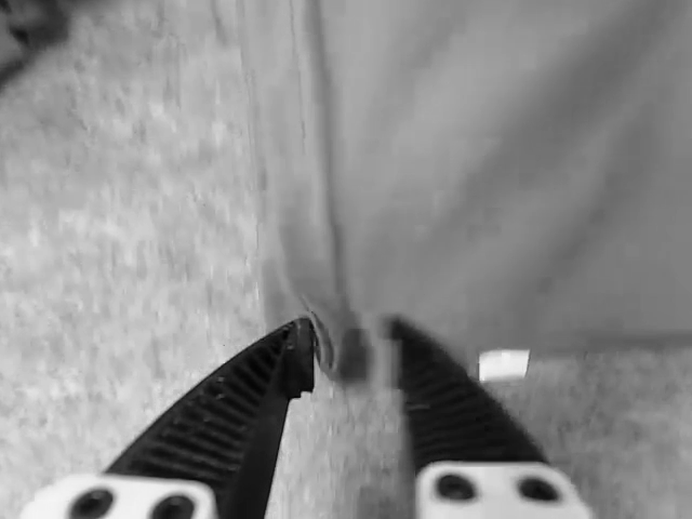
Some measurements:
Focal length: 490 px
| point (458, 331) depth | 151mm |
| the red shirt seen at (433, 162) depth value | 152mm |
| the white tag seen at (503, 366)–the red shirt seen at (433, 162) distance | 68mm |
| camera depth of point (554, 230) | 148mm |
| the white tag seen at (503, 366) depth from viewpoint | 157mm |
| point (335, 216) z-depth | 155mm |
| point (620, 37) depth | 145mm |
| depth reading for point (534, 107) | 148mm |
